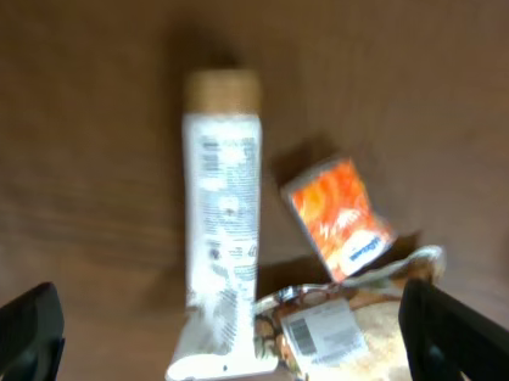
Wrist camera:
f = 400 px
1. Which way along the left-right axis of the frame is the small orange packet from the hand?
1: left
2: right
2
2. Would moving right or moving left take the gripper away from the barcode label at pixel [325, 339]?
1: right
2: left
2
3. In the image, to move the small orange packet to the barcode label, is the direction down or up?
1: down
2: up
1
